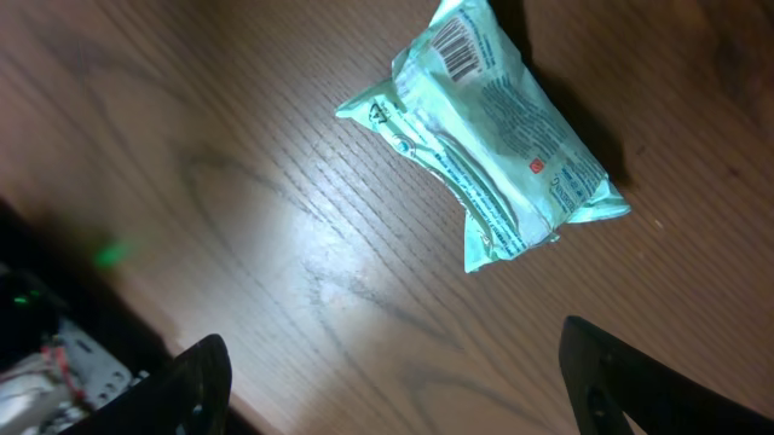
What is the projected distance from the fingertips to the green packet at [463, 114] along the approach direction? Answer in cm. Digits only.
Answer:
9
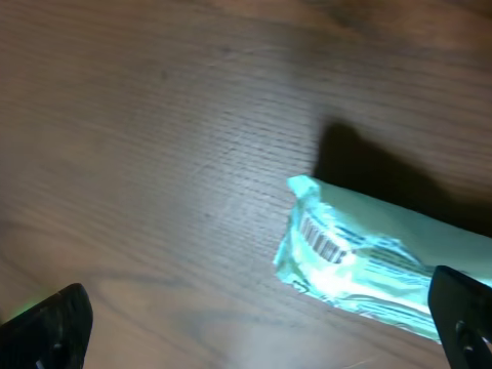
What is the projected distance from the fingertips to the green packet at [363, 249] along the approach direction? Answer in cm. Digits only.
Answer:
4
